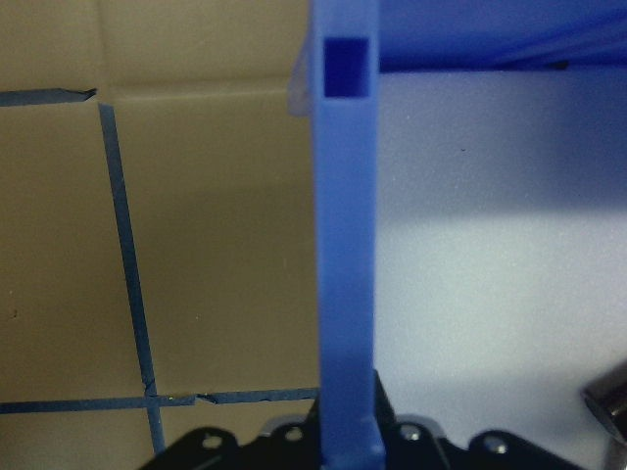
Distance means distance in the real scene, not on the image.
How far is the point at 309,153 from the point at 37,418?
307mm

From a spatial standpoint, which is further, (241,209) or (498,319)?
(241,209)

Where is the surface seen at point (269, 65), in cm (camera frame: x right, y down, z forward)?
(-3.3, -11.6, 31.0)

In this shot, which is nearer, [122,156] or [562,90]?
[562,90]

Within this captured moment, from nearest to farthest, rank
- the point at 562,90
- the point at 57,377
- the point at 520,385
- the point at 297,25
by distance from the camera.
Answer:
1. the point at 562,90
2. the point at 520,385
3. the point at 297,25
4. the point at 57,377

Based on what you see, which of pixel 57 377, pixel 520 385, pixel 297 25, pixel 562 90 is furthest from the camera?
pixel 57 377

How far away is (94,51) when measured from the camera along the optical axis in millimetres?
307

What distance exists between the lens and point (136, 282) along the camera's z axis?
13.48 inches

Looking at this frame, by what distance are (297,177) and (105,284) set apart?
16.6 cm

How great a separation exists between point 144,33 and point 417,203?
222 mm

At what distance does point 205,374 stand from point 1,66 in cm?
26.5

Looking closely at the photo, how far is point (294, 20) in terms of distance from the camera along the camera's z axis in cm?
30.5

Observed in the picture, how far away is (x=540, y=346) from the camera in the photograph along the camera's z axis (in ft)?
0.781

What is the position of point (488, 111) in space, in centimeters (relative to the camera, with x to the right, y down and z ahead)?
(7.9, -5.7, 20.9)

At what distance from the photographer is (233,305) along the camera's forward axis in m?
0.347

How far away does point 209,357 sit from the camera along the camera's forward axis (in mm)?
355

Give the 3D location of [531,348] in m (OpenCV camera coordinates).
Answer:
(0.113, 0.060, 0.239)

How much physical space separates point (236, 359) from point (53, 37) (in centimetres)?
26.4

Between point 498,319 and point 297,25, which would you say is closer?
point 498,319

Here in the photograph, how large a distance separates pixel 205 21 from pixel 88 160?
0.418ft

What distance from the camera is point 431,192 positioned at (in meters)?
0.217

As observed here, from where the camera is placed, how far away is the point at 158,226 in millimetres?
333

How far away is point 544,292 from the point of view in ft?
0.759
